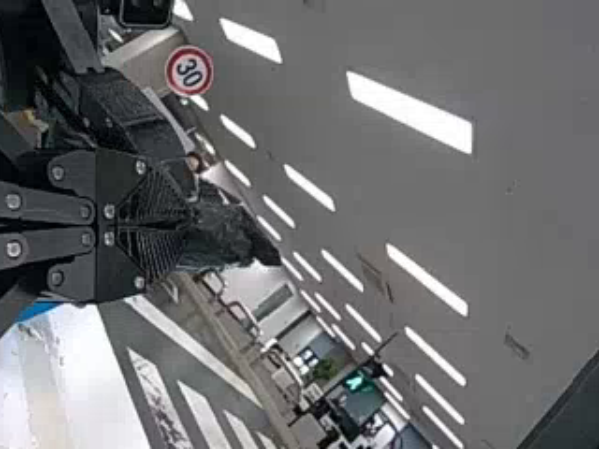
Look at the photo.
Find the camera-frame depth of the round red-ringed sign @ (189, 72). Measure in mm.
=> 3730 mm.
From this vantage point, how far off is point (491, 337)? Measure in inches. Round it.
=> 169 in.
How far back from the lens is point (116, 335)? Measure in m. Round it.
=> 3.22 m.
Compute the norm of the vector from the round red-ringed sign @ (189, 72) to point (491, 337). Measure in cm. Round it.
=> 408 cm.
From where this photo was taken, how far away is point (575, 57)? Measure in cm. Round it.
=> 177 cm.
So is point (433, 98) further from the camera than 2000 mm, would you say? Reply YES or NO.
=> YES.
